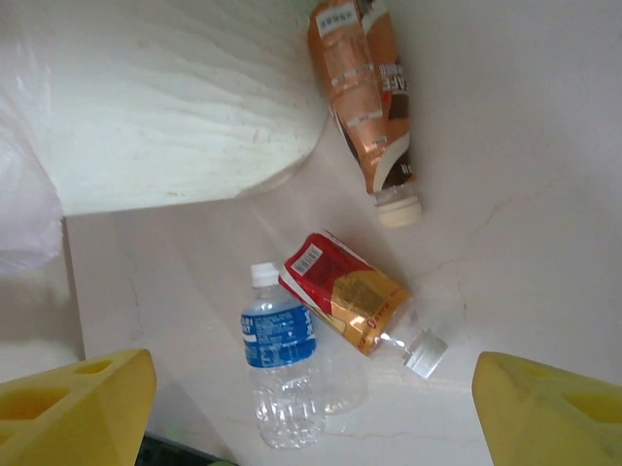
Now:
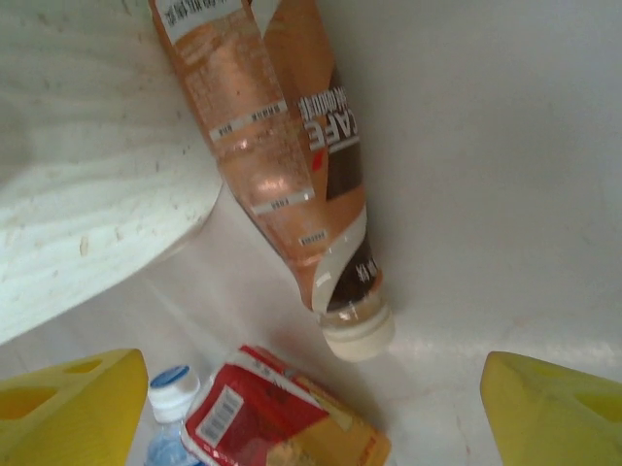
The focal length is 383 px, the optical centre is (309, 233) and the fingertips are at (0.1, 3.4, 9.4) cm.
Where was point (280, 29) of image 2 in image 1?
[374, 32]
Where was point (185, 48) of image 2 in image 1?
[327, 38]
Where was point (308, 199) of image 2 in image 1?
[379, 117]
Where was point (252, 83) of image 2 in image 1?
[358, 55]
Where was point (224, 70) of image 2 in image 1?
[345, 49]
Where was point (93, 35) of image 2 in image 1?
[283, 30]
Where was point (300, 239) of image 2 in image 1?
[371, 141]
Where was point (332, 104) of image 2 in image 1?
[396, 71]
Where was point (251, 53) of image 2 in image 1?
[359, 42]
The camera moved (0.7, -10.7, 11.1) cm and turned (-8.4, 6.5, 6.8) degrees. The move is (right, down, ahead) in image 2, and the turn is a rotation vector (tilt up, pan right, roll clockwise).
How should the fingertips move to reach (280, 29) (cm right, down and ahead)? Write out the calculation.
Same point in image 1: (374, 32)
Lens distortion: small
With the camera's turn undone = (374, 32) rotated by (8.4, -6.5, -6.8) degrees = (304, -48)
Shift in y = -48 - 29 = -77 px
Pixels from centre = -48 - 233 = -281 px
Depth = (focal length × move down - pixels from centre × move ahead) / shift = (383 × (-10.7) - (-281) × 11.1) / (-77) = (-4098.1 - (-3119.1)) / (-77) = -979 / (-77) = 12.7 cm
Right of the camera = (x - centre x) × depth / focal length = (280 - 309) × 12.7 / 383 = -1.0 cm
Down from the camera = (y - centre y) × depth / focal length = (29 - 233) × 12.7 / 383 = -6.8 cm
Offset = (right, down, depth) - fingertips = (-1.0, -6.8, 12.7) - (0.1, 3.4, 9.4) = (-1.1, -10.2, 3.3) cm
If I closed now, would that point be between the fingertips? no
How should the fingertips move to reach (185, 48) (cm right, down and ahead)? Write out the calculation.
Same point in image 1: (327, 38)
Lens distortion: small
With the camera's turn undone = (327, 38) rotated by (8.4, -6.5, -6.8) degrees = (254, -38)
Shift in y = -38 - 48 = -86 px
Pixels from centre = -38 - 233 = -271 px
Depth = (focal length × move down - pixels from centre × move ahead) / shift = (383 × (-10.7) - (-271) × 11.1) / (-86) = (-4098.1 - (-3008.1)) / (-86) = -1090 / (-86) = 12.7 cm
Right of the camera = (x - centre x) × depth / focal length = (185 - 309) × 12.7 / 383 = -4.1 cm
Down from the camera = (y - centre y) × depth / focal length = (48 - 233) × 12.7 / 383 = -6.1 cm
Offset = (right, down, depth) - fingertips = (-4.1, -6.1, 12.7) - (0.1, 3.4, 9.4) = (-4.2, -9.5, 3.3) cm
If I closed now, would that point be between the fingertips? no
